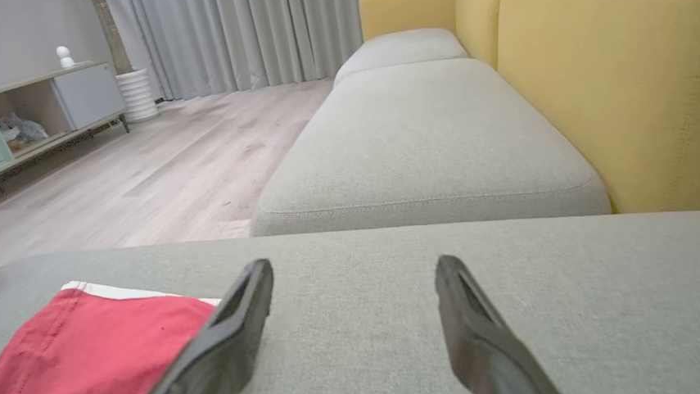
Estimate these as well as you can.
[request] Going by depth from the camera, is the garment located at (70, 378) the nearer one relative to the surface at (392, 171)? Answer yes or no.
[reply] Yes.
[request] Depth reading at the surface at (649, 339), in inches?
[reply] 10.2 in.
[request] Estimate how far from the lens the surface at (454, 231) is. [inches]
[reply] 17.2 in.
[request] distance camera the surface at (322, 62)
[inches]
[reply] 147.5 in.
